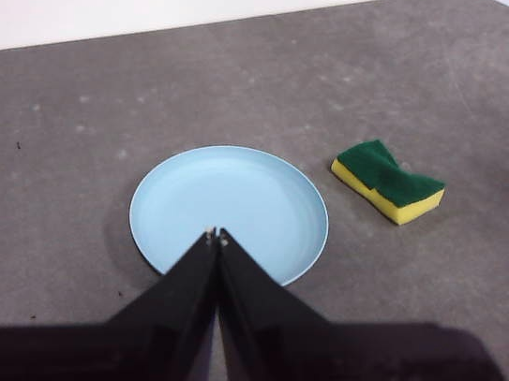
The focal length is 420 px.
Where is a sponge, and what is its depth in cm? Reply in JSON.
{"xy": [401, 194], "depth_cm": 45.2}
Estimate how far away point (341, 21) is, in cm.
87.1
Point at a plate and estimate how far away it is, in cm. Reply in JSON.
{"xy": [241, 189], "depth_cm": 48.5}
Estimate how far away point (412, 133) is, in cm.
58.7
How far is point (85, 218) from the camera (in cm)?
45.0
